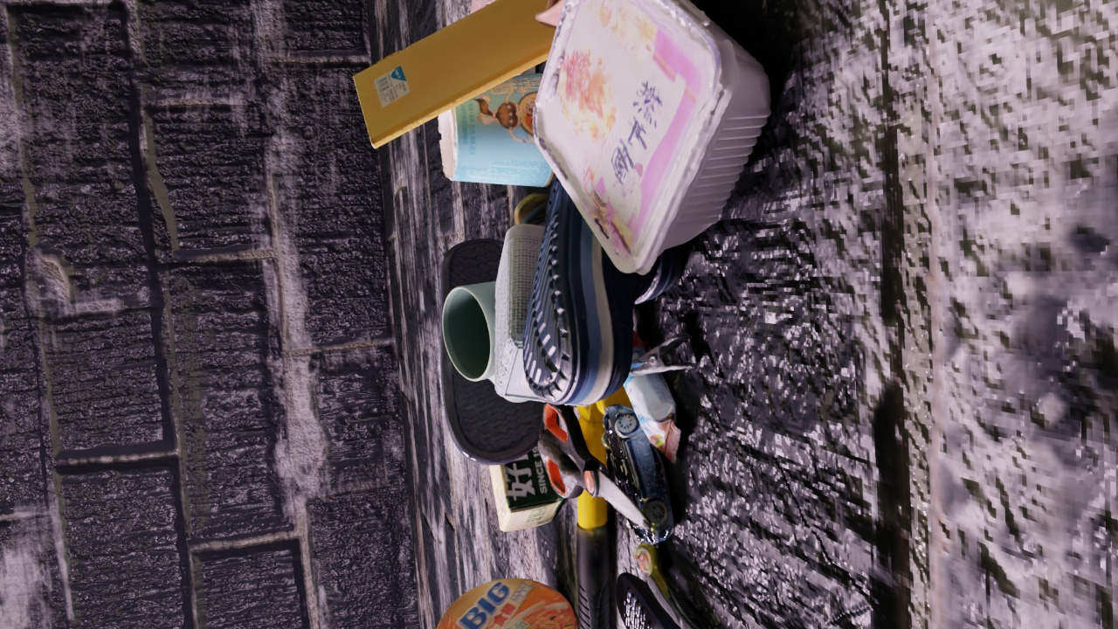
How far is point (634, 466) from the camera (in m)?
0.577
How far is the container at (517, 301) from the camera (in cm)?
62.1
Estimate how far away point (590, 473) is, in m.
0.615
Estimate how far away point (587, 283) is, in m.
0.497
